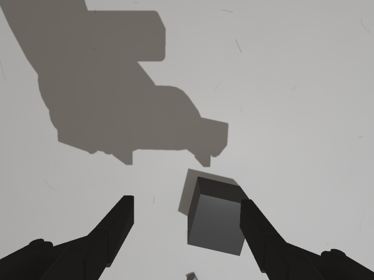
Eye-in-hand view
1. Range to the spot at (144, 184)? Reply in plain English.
Maybe 21.5 cm.
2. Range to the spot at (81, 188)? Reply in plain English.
Maybe 21.6 cm.
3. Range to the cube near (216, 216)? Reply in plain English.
Maybe 16.8 cm.
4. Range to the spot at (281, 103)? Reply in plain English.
Maybe 20.2 cm.
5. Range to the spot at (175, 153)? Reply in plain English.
Maybe 21.0 cm.
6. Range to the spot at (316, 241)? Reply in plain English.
Maybe 22.2 cm.
